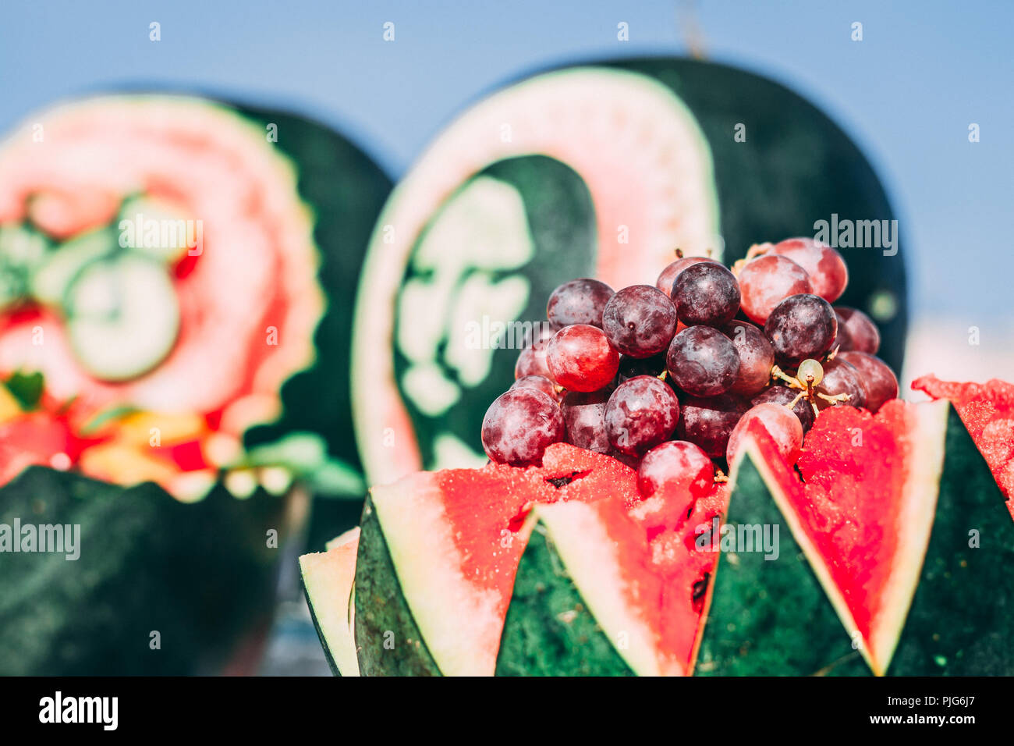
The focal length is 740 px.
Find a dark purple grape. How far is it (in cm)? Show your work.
Position in the image: (521, 426)
Edge pixels: (485, 449), (558, 405)
Apparent size = sqrt((558 - 485)^2 + (449 - 405)^2) = 85 px
Real size: about 2.5 cm
Distance = focal length * real size / apparent size = 740 * 2.5 / 85 = 21.8 cm
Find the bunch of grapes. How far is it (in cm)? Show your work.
Position in the image: (692, 364)
Edge pixels: (487, 412), (871, 321)
Apparent size = sqrt((871 - 487)^2 + (412 - 321)^2) = 395 px
Real size: about 11.3 cm
Distance = focal length * real size / apparent size = 740 * 11.3 / 395 = 21.2 cm
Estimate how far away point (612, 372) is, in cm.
21.9
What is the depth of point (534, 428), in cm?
21.2
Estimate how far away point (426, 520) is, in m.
0.200
